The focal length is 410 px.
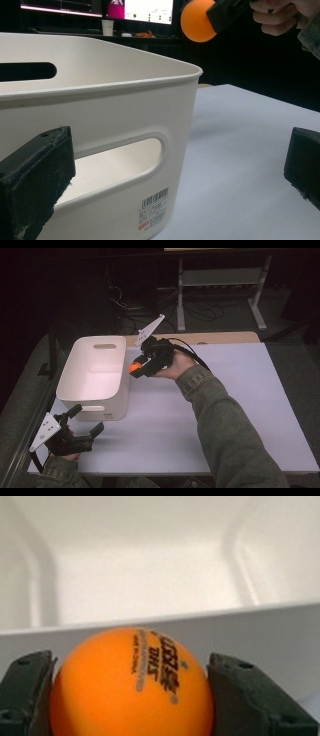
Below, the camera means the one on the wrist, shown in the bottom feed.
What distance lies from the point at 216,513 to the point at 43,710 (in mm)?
315

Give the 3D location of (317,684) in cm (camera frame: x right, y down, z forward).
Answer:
(10.0, 4.5, 28.3)

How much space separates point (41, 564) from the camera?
1.138ft

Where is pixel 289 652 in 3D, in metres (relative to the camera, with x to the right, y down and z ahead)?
(0.064, 0.019, 0.221)

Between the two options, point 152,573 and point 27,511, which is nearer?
point 27,511

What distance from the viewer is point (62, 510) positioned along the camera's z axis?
323mm

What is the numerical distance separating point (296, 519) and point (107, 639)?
0.29 meters

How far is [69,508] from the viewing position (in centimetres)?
32.4

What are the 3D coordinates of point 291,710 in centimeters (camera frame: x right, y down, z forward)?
(2.2, 1.7, 7.4)

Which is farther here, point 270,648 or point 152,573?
point 152,573

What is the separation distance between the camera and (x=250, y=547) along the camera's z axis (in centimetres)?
38.1

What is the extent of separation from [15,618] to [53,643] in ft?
0.57

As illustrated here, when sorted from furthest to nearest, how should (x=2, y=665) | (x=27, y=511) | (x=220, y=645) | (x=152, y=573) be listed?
(x=152, y=573)
(x=27, y=511)
(x=220, y=645)
(x=2, y=665)

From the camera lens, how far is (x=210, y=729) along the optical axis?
0.290ft

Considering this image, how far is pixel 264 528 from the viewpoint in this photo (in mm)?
367

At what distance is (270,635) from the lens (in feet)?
0.65

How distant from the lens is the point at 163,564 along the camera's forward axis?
37.3cm

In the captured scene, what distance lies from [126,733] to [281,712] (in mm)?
27

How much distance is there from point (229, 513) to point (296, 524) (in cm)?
5.7

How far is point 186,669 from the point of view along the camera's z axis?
0.08m

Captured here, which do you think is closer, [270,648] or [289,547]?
[270,648]

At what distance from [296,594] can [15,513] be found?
22.7 cm

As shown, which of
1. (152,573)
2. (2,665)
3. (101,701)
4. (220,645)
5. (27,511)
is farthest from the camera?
(152,573)
